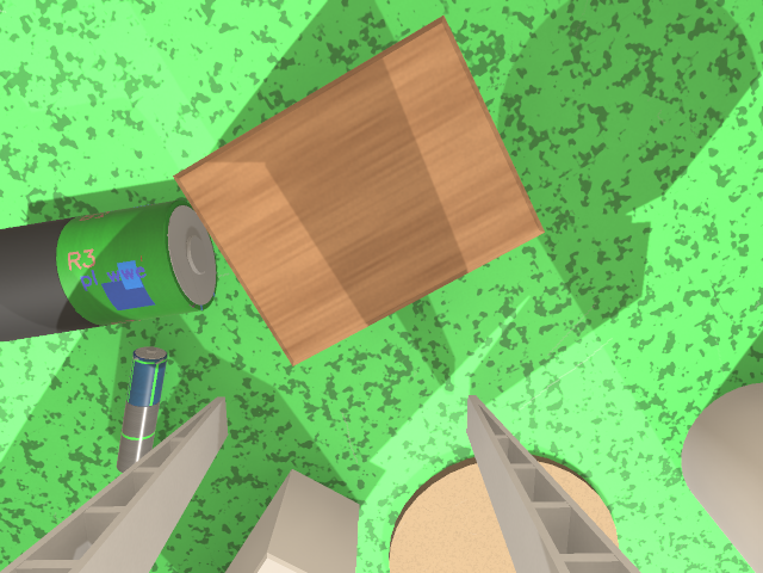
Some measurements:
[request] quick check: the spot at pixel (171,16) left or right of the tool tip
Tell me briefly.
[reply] The spot at pixel (171,16) lies to the gripper's left.
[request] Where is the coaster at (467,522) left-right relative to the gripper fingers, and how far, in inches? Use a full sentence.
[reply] Taken left-right from the claw, the coaster at (467,522) is located 1.7 inches to the right.
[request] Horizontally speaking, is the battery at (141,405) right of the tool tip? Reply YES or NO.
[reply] NO
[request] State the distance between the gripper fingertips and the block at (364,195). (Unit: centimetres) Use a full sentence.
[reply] The Euclidean distance from the gripper fingertips to the block at (364,195) is 8.8 centimetres.
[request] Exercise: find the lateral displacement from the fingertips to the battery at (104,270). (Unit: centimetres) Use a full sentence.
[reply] The off-center distance of the battery at (104,270) from the gripper centerline is 6.1 centimetres to the left.
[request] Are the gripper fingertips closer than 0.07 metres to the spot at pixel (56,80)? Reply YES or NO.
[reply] NO
